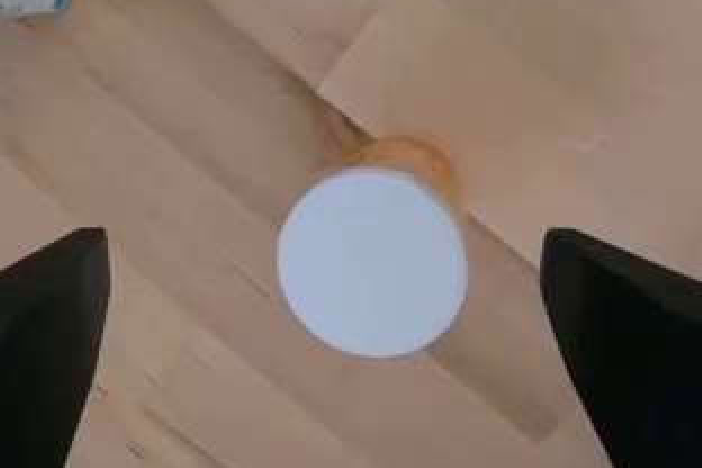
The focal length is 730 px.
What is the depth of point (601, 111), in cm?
21.1
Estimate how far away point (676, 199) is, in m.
0.21
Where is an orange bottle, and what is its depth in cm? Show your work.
Pixel: (376, 257)
Endpoints: (275, 255), (466, 241)
Apparent size = √((466 − 275)² + (255 − 241)²) = 192 px
True size ≈ 4.4 cm
Distance = focal length × true size / apparent size = 730 × 4.4 / 192 = 16.7 cm
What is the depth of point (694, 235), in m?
0.21
